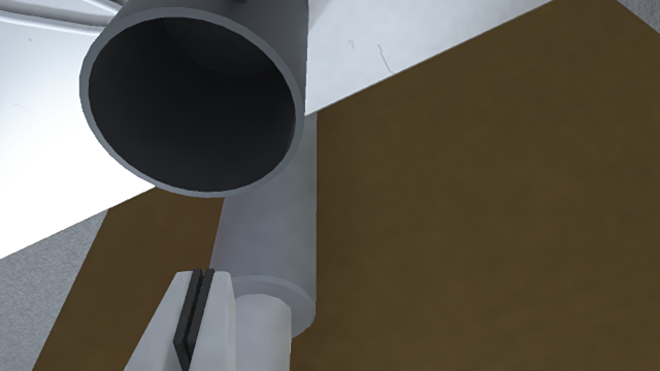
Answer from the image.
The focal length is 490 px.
Q: Tell me the along-axis distance from the gripper's tips to the spot at (116, 127). Reply in plain English.
A: 9.1 cm ahead.
Q: Could you say whether the mug or the spot at (651, 200) is closer to the end effector tips? Reply in plain English.
A: The mug is the closer one.
Q: Need the left-right offset of the spot at (456, 270) wrt the fingertips. Reply in plain English.
A: Looks like 14.4 cm right.
